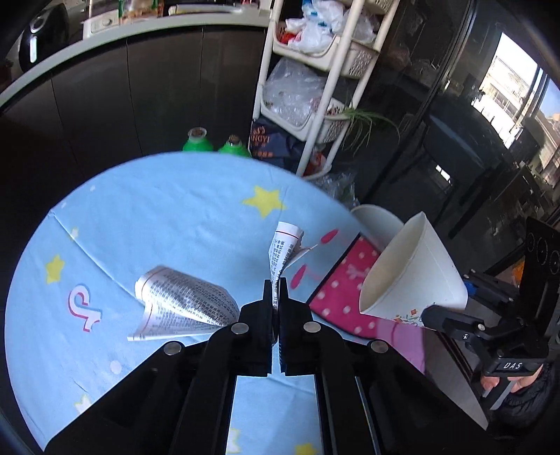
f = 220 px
The z-distance from the camera to the point at (112,171) is 247 millimeters.
The estimated depth of the folded leaflet @ (182,305) from the camera is 107 millimeters.
Checking the blue table @ (168,210) against the point at (337,408), the farther from the camera turns out to be the blue table @ (168,210).
